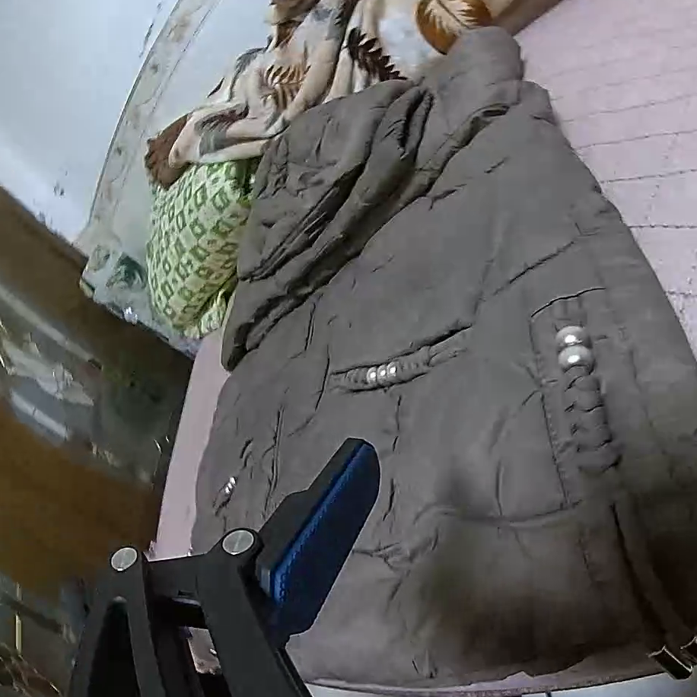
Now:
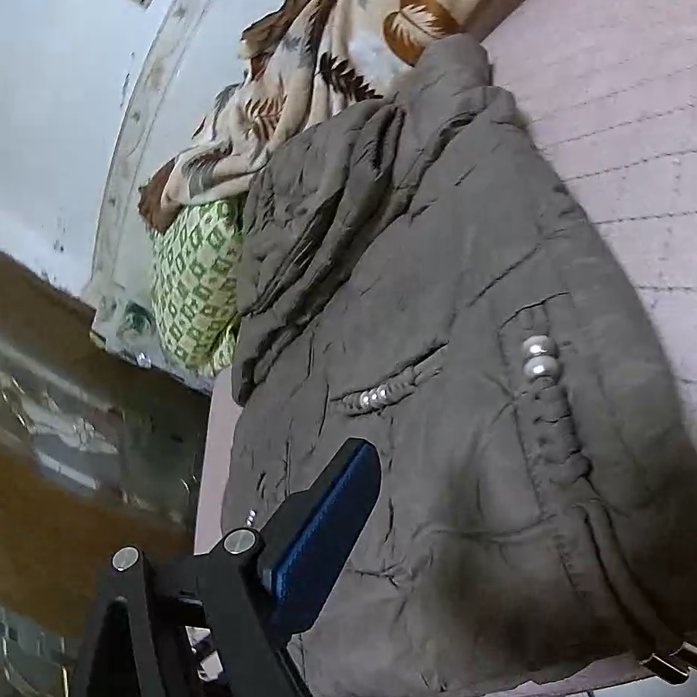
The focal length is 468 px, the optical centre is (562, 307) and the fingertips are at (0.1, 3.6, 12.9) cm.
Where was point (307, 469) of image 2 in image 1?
[299, 443]
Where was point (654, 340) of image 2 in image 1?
[685, 343]
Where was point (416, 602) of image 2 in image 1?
[413, 584]
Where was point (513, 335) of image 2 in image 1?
[546, 324]
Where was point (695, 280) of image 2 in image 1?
out of view
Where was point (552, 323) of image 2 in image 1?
[587, 316]
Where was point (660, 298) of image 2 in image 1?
[689, 304]
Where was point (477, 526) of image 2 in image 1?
[491, 510]
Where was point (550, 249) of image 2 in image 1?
[587, 245]
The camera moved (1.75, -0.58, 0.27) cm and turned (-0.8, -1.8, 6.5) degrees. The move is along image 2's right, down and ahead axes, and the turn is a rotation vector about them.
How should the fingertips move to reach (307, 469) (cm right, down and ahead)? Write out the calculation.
Match in image 1: (299, 443)
Lens distortion: too large to triangulate
Depth: about 26.2 cm
Right of the camera: about -16.9 cm
Down from the camera: about 10.7 cm
Offset = (right, down, depth) - fingertips = (-16.9, 10.7, 26.2) - (0.1, 3.6, 12.9) = (-17.0, 7.1, 13.3) cm
Would the fingertips close on that exact spot? no
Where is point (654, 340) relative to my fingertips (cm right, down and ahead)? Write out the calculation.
Match in image 1: (685, 343)
Lens distortion: small
Without the rotation = (685, 343) rotated by (0.8, 1.8, -6.5) degrees = (704, 322)
Shift in x = 704 - 654 = 50 px
Pixels from centre = 704 - 562 = 142 px
Depth = (focal length * move right - pixels from centre * move ahead) / shift = (468 * 1.75 - 142 * 0.27) / 50 = (819 - 38.34) / 50 = 780.66 / 50 = 15.6 cm
Right of the camera = (x - centre x) * depth / focal length = (654 - 562) * 15.6 / 468 = 3.1 cm
Down from the camera = (y - centre y) * depth / focal length = (340 - 307) * 15.6 / 468 = 1.1 cm
Offset = (right, down, depth) - fingertips = (3.1, 1.1, 15.6) - (0.1, 3.6, 12.9) = (3.0, -2.5, 2.7) cm
Would the fingertips close on that exact spot? no
